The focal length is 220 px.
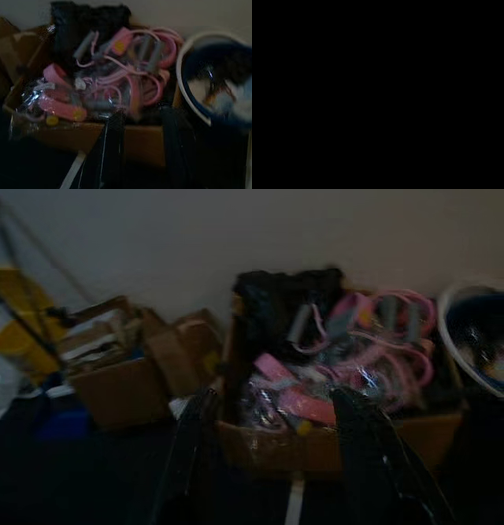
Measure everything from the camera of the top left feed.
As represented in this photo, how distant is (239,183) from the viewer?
2.395 ft

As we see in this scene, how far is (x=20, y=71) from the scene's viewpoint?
733 millimetres

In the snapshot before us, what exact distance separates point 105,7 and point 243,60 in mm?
495

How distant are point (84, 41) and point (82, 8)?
0.463ft

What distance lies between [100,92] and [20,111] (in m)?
0.229

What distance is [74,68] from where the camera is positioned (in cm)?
73.7

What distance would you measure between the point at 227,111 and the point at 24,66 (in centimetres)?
65.1

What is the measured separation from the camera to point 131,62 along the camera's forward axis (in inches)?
25.18

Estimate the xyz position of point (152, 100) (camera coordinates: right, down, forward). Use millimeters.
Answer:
(74, 16, 621)

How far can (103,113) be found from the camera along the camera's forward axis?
61.6cm

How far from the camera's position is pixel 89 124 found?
614 mm

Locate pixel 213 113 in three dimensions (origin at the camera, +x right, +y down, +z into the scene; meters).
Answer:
(0.256, 0.054, 0.655)

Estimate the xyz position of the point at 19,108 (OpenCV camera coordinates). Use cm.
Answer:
(-29.8, 3.9, 62.3)

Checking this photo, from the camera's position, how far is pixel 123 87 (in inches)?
24.40

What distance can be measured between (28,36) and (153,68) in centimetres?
60.1

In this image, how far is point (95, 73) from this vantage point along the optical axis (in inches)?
26.76

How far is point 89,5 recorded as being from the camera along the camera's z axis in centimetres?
81.7

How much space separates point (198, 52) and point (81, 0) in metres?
0.468
